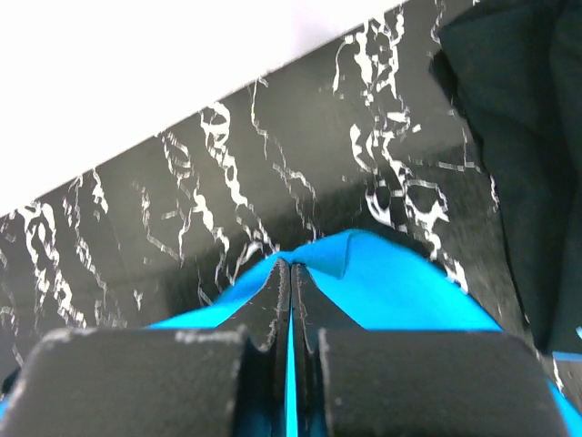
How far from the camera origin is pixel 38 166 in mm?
294

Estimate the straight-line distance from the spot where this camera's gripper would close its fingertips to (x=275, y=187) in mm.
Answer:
145

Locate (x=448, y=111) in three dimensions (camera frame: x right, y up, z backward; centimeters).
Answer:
(11.0, 7.9, -25.3)

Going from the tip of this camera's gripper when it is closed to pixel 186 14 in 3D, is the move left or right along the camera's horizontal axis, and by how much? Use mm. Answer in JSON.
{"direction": "left", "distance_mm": 58}

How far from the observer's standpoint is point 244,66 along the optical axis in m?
0.267

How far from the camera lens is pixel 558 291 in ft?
0.658

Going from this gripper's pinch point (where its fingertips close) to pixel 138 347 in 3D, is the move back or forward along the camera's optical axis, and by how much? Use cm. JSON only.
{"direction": "back", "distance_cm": 11.6}

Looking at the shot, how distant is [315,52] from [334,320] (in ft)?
0.816

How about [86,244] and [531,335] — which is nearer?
[531,335]

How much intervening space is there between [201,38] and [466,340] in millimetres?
237

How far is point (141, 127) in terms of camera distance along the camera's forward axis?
296mm

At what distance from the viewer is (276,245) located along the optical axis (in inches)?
11.25

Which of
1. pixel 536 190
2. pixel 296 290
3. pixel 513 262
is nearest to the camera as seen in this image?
pixel 296 290

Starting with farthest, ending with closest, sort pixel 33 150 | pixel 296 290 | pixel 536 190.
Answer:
pixel 33 150
pixel 536 190
pixel 296 290

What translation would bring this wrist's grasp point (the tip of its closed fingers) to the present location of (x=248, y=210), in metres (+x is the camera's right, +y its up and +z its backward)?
(-0.036, 0.029, -0.143)

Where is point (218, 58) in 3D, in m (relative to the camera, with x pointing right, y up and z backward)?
(-0.053, 0.114, -0.247)

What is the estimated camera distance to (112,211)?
1.072 ft

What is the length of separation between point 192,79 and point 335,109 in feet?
0.356

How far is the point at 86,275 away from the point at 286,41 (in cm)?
27.4

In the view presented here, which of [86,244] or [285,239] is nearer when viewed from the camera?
[285,239]

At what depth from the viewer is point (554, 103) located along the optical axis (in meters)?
0.190

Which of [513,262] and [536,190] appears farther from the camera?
[513,262]

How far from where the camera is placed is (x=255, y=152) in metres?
0.291

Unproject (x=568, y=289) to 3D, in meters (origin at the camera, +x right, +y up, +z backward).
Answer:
(0.152, -0.037, -0.195)

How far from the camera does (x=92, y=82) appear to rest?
0.727ft

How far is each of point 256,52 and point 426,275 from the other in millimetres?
198

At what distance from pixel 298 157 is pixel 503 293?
177 mm
